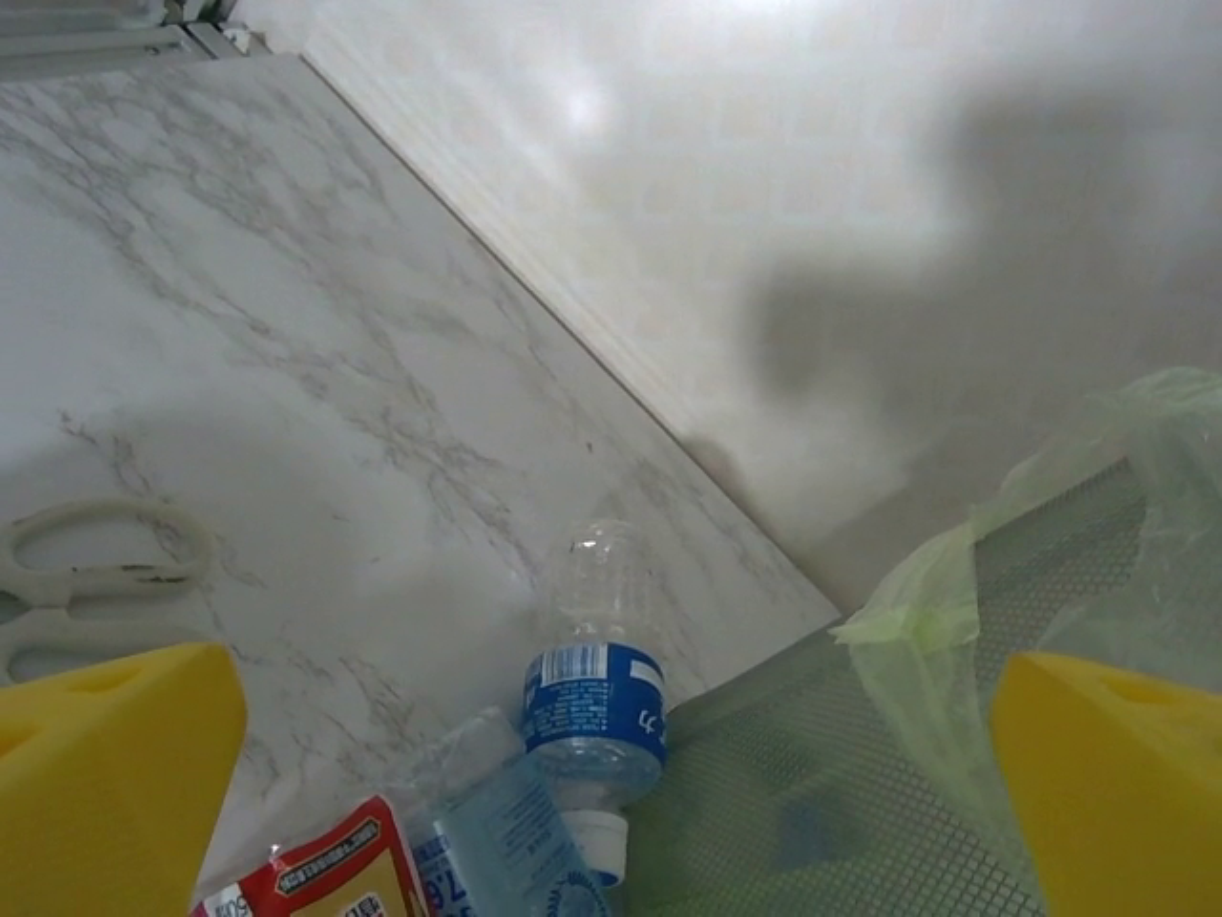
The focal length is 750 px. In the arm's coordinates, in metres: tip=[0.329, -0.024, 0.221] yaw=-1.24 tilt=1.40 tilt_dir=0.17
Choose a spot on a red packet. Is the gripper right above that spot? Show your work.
Red packet: pixel (325, 870)
Going straight down, the gripper lands: below the image
Offset right in the image ≈ 0.035 m
Offset up in the image ≈ 0.020 m
Image right, in the arm's axes = (cos(yaw), sin(yaw)) = (cos(-1.24), sin(-1.24)) = (0.325, -0.946)
Image up, in the arm's axes = (-sin(yaw), cos(yaw)) = (0.946, 0.325)
Move = offset right × image right + offset up × image up = 0.035 × (0.325, -0.946) + 0.020 × (0.946, 0.325) = (0.030, -0.027) m
New position = tip + move = (0.329, -0.024) + (0.030, -0.027) = (0.359, -0.051) m
Length of the move = √(0.030² + (-0.027)²) = 0.040 m
Lined up (within 0.02 m)? 0.040 ≥ 0.02, so no
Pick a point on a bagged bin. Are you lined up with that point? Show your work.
Bagged bin: pixel (1070, 554)
Going straight down, the gripper lands: below the image
Offset right in the image ≈ 0.165 m
Offset up in the image ≈ 0.100 m
Image right, in the arm's axes = (cos(yaw), sin(yaw)) = (cos(-1.24), sin(-1.24)) = (0.325, -0.946)
Image up, in the arm's axes = (-sin(yaw), cos(yaw)) = (0.946, 0.325)
Move = offset right × image right + offset up × image up = 0.165 × (0.325, -0.946) + 0.100 × (0.946, 0.325) = (0.148, -0.124) m
New position = tip + move = (0.329, -0.024) + (0.148, -0.124) = (0.477, -0.148) m
Length of the move = √(0.148² + (-0.124)²) = 0.193 m
Lined up (within 0.02 m)? 0.193 ≥ 0.02, so no
